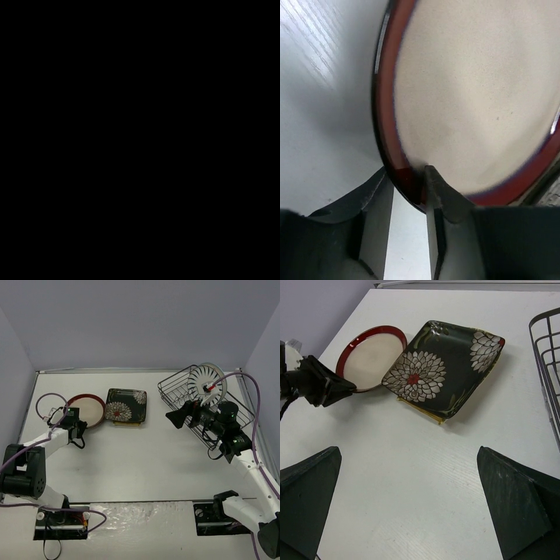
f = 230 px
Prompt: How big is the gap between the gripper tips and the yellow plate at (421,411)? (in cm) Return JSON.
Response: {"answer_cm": 29.7}

